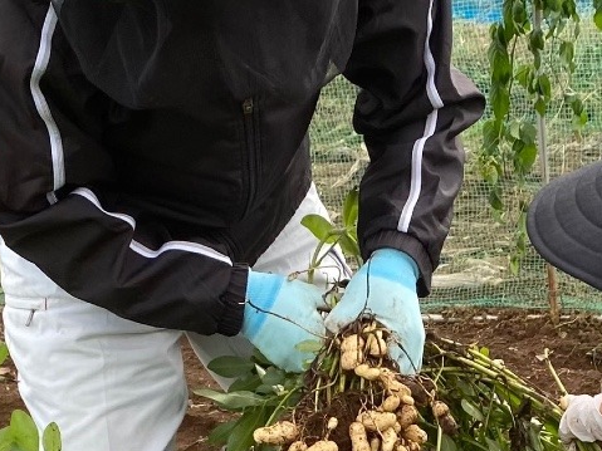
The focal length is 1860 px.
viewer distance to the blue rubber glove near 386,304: 1.87 meters
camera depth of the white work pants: 2.07 meters
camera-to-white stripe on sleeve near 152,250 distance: 1.95 meters
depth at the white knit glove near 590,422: 1.75 meters
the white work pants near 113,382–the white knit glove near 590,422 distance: 0.59 meters
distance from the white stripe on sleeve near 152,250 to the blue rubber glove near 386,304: 0.26 meters
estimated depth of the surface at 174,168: 1.98 meters
